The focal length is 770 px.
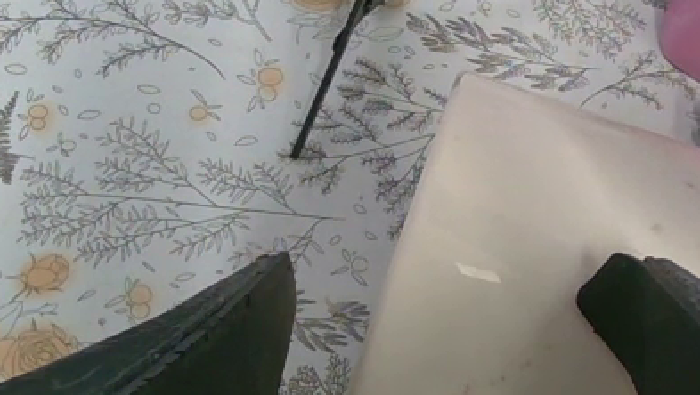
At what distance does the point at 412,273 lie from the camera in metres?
0.15

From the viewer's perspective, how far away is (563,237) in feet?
0.50

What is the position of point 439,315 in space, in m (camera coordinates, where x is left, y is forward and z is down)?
(-0.017, 0.145, 0.022)

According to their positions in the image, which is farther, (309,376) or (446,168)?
(309,376)

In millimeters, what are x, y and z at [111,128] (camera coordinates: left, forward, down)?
(119, 412, -35)

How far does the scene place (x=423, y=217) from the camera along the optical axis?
0.15 metres

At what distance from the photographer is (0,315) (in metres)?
0.39

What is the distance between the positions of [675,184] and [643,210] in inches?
0.60

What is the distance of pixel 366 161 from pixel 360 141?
0.01 meters

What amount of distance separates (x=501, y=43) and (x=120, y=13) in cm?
20.9

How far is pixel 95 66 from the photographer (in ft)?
1.38

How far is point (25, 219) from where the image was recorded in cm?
39.8

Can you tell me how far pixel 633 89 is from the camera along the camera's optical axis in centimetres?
42.8

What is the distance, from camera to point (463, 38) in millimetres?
433

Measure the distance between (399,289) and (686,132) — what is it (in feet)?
1.10

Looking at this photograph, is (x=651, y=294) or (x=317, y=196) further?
(x=317, y=196)

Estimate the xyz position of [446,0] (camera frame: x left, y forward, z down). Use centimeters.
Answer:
(-5.7, 44.0, -11.5)

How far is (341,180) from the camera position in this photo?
16.04 inches

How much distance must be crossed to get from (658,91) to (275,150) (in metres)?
0.22

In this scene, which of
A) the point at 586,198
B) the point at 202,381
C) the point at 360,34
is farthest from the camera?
the point at 360,34

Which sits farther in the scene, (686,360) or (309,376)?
(309,376)

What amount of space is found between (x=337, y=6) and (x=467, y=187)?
0.976 feet

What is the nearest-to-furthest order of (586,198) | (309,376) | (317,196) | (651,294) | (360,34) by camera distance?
(651,294)
(586,198)
(309,376)
(317,196)
(360,34)
